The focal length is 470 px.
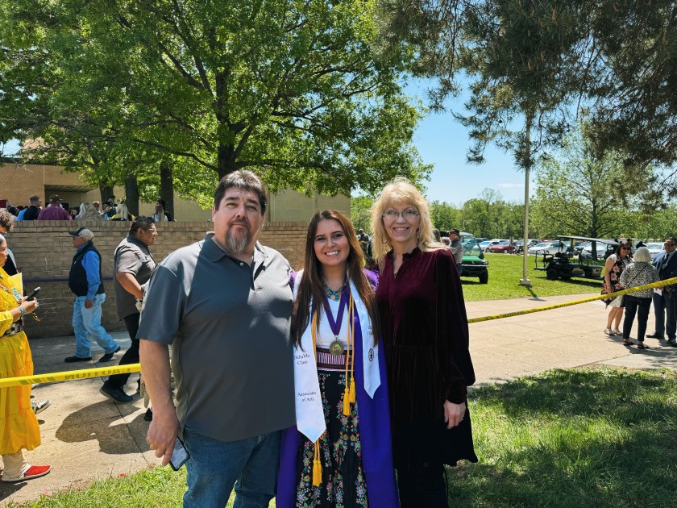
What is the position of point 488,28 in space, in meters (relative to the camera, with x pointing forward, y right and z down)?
(5.21, 1.65, -2.49)

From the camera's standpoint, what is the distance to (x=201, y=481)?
2150mm

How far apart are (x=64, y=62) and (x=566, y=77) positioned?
9.38 m

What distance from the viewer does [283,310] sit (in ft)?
7.59

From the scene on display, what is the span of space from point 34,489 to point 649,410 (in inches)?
206

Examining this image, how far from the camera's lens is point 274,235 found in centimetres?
1099

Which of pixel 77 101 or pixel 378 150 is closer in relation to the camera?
pixel 77 101

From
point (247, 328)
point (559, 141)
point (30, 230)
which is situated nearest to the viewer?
point (247, 328)

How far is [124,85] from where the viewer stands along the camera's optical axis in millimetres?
10047

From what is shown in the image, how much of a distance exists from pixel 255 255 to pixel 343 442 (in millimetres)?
1037

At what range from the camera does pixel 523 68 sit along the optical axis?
4.67 metres

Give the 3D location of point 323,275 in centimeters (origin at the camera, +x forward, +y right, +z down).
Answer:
(257, -8, 12)

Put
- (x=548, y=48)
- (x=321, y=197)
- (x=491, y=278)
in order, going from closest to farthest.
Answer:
(x=548, y=48)
(x=491, y=278)
(x=321, y=197)

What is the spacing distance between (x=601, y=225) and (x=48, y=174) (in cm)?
3801

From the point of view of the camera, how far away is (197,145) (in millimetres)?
12477

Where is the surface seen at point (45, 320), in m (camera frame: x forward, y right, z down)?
(8.20, -5.10, 1.16)

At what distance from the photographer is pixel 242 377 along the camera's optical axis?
210 cm

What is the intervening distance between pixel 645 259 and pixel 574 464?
622cm

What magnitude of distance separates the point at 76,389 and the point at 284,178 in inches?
411

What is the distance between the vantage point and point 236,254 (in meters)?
2.25

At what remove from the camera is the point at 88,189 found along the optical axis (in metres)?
35.3

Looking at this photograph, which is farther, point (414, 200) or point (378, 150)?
point (378, 150)

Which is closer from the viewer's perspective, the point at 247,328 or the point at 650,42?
the point at 247,328
